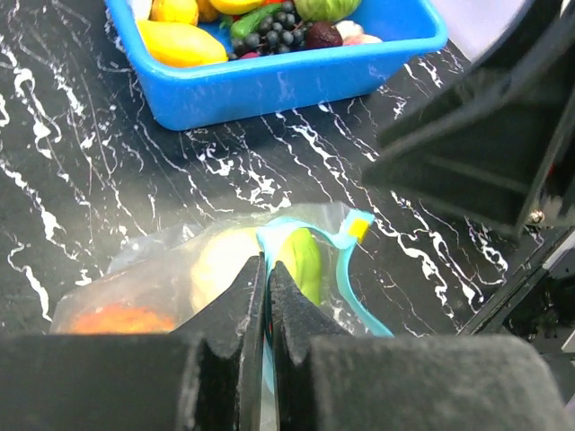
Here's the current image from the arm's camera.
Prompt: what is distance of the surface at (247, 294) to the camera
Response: 107 millimeters

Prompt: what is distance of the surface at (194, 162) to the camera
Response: 445 millimeters

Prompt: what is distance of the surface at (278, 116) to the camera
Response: 513 millimeters

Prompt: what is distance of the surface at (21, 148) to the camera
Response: 387 millimeters

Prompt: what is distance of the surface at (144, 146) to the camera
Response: 433 millimeters

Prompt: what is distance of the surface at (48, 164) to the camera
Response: 389 millimeters

